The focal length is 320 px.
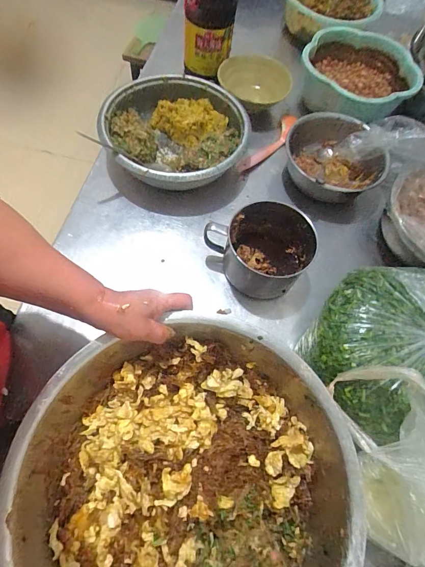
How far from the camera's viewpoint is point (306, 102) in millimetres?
719

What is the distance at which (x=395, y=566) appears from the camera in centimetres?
40.9

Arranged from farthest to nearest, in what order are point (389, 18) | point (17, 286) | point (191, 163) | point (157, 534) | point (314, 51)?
point (389, 18) → point (314, 51) → point (191, 163) → point (157, 534) → point (17, 286)

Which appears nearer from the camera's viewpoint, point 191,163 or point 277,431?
point 277,431

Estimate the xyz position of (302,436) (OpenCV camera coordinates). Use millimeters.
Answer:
(117, 199, 412)

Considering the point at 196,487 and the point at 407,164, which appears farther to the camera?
the point at 407,164

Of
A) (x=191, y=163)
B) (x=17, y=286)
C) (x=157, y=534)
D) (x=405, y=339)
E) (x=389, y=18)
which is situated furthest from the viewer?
(x=389, y=18)

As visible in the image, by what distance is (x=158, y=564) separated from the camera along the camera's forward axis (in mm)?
362

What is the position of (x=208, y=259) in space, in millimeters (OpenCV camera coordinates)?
(-8, -45, 592)

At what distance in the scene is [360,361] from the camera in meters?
0.409

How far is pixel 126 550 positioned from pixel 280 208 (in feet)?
1.684

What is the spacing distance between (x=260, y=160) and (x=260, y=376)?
0.475 meters

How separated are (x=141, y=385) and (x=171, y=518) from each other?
0.157 m

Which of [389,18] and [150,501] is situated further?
[389,18]

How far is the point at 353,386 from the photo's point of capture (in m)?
0.409

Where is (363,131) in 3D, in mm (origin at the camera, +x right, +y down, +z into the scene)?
(304, -307, 639)

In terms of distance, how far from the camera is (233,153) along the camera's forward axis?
59.4 centimetres

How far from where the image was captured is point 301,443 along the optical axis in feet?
1.327

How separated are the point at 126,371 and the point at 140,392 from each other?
0.033 m

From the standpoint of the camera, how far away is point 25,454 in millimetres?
339

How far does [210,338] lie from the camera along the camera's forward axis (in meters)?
0.446

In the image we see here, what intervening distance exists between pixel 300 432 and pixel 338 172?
0.487 meters

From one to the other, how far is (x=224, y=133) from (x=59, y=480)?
0.641 m
